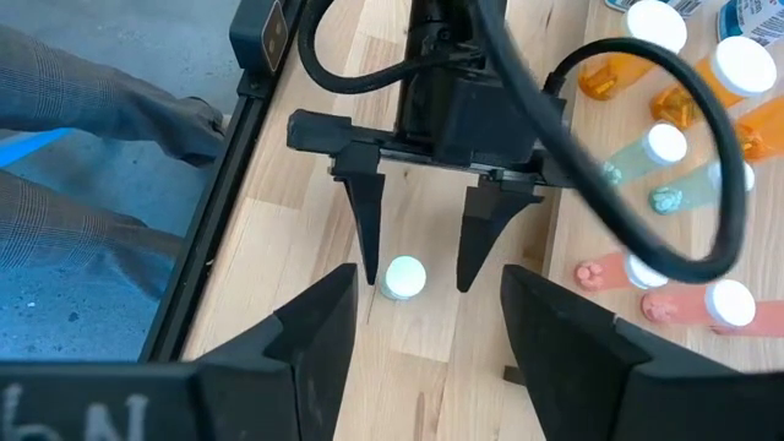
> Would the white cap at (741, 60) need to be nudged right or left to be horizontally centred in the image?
Left.
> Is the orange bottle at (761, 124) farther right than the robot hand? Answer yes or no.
Yes.
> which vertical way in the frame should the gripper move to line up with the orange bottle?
Up.
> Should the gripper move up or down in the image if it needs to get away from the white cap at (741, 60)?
Down.
